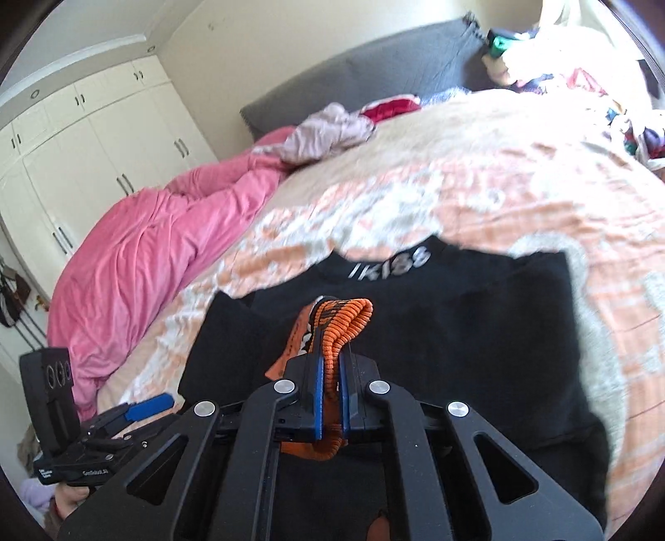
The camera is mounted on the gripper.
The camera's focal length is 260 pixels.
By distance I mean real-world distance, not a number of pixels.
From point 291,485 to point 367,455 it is 62mm.
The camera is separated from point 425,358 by 186mm.
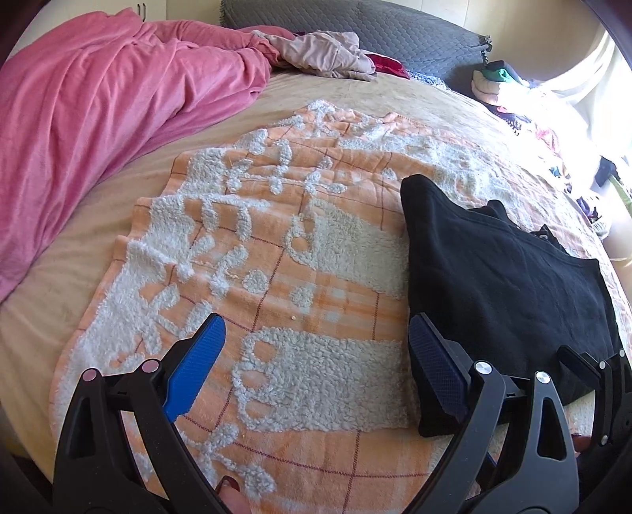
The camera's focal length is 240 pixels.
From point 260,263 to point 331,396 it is 111mm.
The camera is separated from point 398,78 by 1086mm.
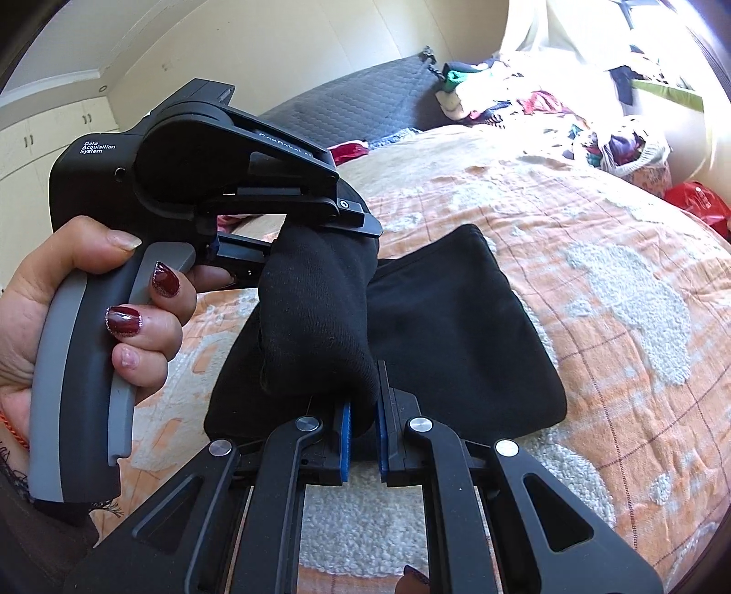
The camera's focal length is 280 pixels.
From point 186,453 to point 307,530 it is 161mm.
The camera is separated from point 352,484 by 144mm.
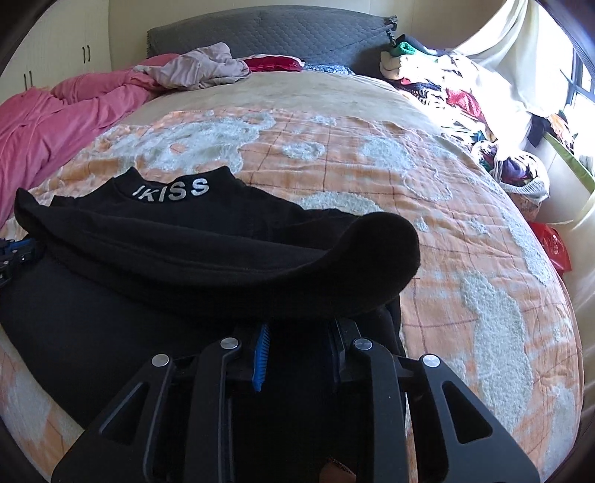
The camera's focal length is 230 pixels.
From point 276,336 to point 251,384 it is 50mm.
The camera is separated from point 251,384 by 60mm.
